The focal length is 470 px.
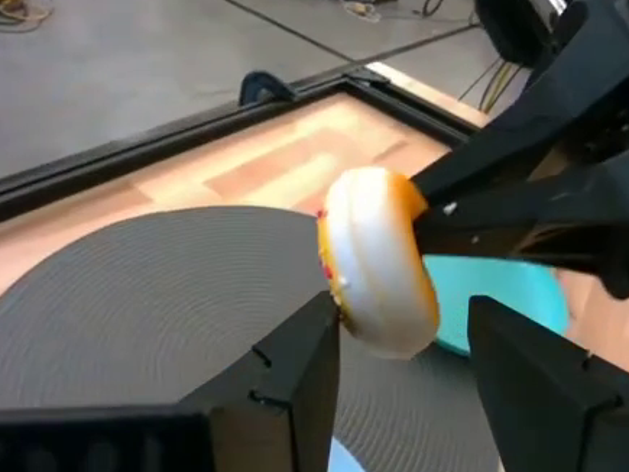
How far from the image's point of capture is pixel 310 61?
3060 millimetres

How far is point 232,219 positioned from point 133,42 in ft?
8.688

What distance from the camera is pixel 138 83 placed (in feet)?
7.905

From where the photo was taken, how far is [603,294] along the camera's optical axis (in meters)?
0.486

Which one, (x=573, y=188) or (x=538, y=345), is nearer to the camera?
(x=538, y=345)

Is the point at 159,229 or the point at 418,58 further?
the point at 418,58

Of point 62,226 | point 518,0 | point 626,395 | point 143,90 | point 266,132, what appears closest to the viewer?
point 626,395

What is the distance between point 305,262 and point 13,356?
8.87 inches

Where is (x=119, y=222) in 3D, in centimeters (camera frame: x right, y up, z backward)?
(-17.2, 1.2, -43.7)

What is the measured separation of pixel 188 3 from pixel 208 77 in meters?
1.099

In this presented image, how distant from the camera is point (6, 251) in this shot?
391mm

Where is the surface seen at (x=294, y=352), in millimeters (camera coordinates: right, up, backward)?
(-3, -18, -75)

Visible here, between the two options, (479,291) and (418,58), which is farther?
(418,58)

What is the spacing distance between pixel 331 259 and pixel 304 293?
31.5 centimetres

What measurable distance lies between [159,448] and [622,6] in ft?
0.449

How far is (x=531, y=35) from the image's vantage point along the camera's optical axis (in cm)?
17.3

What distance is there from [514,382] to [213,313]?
0.323 m

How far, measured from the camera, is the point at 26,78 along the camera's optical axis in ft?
7.323

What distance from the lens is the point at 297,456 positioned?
0.207 feet

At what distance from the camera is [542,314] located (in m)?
0.427

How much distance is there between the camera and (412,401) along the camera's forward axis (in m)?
0.348

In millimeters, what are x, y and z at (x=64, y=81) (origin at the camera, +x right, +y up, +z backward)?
(-1143, 710, -2277)

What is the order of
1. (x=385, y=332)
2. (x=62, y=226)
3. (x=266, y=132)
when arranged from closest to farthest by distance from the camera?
(x=385, y=332) < (x=62, y=226) < (x=266, y=132)
